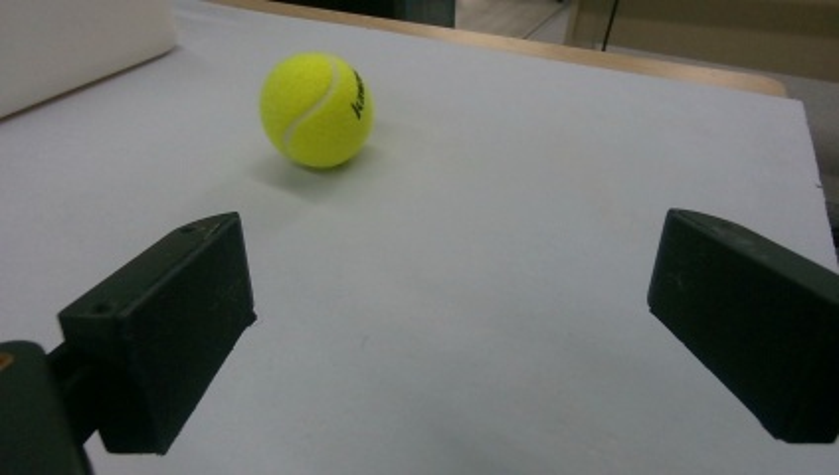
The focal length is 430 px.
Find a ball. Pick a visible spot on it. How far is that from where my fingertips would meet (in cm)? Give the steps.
Where the fingertips would meet: at (452, 262), depth ~ 11.2 cm
Ball: at (313, 109), depth ~ 23.1 cm
Ahead = object depth - fingertip depth = 23.1 - 11.2 = 11.9 cm
Right of the fingertips ~ -6.5 cm
Down from the fingertips ~ -7.5 cm
Distance = sqrt(ahead**2 + right**2 + down**2) = sqrt(11.9**2 + (-6.5)**2 + (-7.5)**2) = 15.5 cm
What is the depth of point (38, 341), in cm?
18.3
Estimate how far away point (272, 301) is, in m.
0.20
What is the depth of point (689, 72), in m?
0.41
